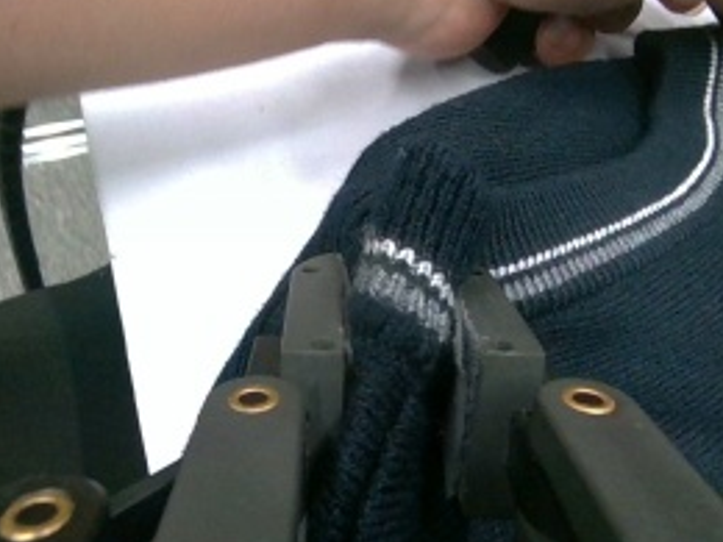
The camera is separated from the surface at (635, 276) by 14.7 cm.
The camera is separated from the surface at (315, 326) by 8.6 cm.
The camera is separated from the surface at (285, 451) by 6.4 cm.
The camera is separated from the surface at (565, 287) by 13.5 cm.
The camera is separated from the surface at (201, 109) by 19.7 cm.
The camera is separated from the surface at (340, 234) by 12.0 cm.
